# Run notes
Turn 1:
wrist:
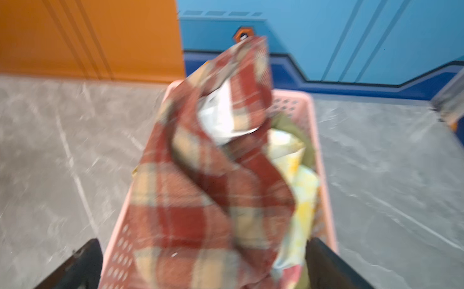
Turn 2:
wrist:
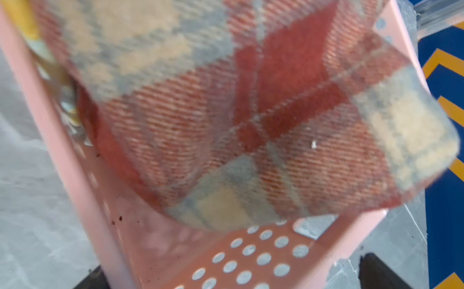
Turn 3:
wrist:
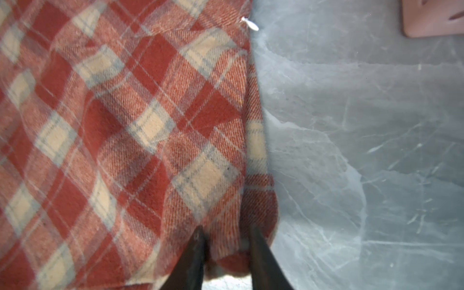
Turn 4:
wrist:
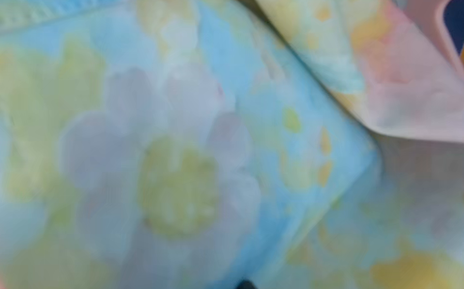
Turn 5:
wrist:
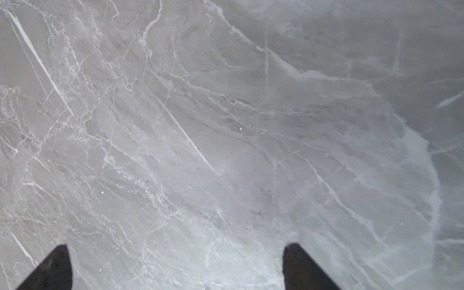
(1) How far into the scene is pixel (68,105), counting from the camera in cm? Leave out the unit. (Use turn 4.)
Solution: 6.4
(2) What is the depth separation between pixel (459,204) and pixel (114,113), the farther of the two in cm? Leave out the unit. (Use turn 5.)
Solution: 4.1
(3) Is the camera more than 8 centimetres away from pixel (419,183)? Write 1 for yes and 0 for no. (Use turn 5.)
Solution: 1
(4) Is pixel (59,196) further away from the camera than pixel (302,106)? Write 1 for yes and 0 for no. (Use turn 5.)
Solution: 1
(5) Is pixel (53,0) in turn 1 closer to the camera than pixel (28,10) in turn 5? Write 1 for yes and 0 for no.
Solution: 0
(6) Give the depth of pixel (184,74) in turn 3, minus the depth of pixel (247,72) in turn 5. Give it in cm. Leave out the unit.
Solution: -3.9
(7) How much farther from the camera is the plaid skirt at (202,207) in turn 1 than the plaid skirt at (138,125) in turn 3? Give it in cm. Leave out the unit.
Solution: 6.7
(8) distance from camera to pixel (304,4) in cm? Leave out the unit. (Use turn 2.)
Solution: 6.0
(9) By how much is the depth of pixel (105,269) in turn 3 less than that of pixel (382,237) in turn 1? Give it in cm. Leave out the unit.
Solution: 20.6
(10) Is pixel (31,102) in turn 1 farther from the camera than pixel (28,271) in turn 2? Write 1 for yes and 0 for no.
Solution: 1
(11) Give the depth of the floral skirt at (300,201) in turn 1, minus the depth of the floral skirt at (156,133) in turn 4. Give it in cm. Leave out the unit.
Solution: 20.0
